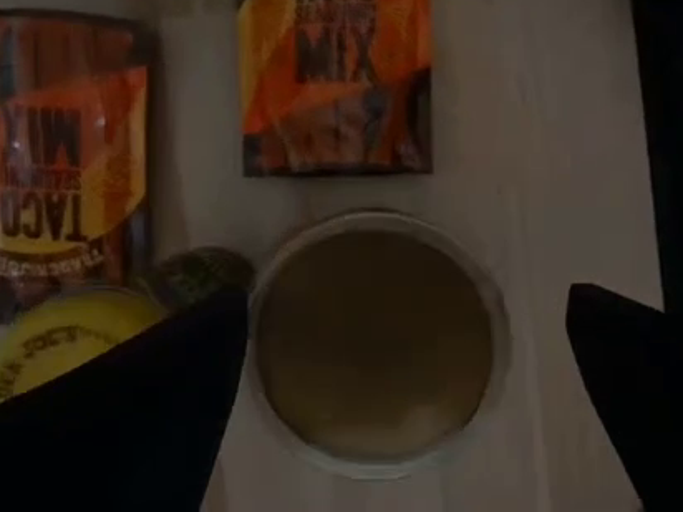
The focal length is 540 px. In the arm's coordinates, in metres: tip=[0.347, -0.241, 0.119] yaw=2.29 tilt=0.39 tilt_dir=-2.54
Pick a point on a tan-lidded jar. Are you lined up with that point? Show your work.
Tan-lidded jar: pixel (375, 338)
Spot straight below the gripper: (408, 309)
Error right in the image ≈ -0.007 m
Error up in the image ≈ -0.007 m
Image right, in the arm's axes = (cos(yaw), sin(yaw)) = (cos(2.29), sin(2.29)) = (-0.659, 0.752)
Image up, in the arm's axes = (-sin(yaw), cos(yaw)) = (-0.752, -0.659)
Move = error right * image right + error up * image up = -0.007 * (-0.659, 0.752) + (-0.007) * (-0.752, -0.659) = (0.010, -0.001) m
Target = tip + move = (0.347, -0.241) + (0.010, -0.001) = (0.357, -0.242) m
Distance to move = sqrt(0.010^2 + (-0.001)^2) = 0.010 m
Lined up (within 0.02 m)? 0.010 < 0.02, so yes
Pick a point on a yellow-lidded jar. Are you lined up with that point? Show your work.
Yellow-lidded jar: pixel (60, 355)
Spot straight below the gripper: (408, 309)
Error right in the image ≈ -0.074 m
Error up in the image ≈ -0.011 m
Image right, in the arm's axes = (cos(yaw), sin(yaw)) = (cos(2.29), sin(2.29)) = (-0.659, 0.752)
Image up, in the arm's axes = (-sin(yaw), cos(yaw)) = (-0.752, -0.659)
Move = error right * image right + error up * image up = -0.074 * (-0.659, 0.752) + (-0.011) * (-0.752, -0.659) = (0.057, -0.048) m
Target = tip + move = (0.347, -0.241) + (0.057, -0.048) = (0.404, -0.289) m
Distance to move = sqrt(0.057^2 + (-0.048)^2) = 0.075 m
Lined up (within 0.02 m)? 0.075 >= 0.02, so no
